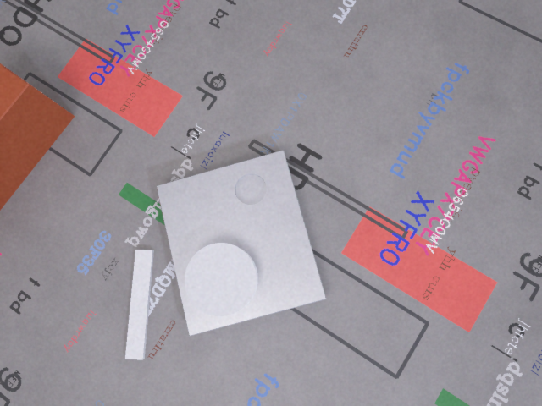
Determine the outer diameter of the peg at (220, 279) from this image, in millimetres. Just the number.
50
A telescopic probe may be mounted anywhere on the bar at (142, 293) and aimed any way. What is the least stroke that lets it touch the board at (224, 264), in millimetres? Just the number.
17
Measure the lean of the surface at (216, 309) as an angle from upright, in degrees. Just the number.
90
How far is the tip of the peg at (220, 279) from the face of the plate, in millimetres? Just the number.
12
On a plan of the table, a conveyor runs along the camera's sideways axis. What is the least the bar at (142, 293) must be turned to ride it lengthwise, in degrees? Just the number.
88
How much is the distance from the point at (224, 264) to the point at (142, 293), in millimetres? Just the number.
74
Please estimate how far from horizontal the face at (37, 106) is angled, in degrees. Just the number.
90
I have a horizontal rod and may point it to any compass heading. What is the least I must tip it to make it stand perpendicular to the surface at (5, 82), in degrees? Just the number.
90
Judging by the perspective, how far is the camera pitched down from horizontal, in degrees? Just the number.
79
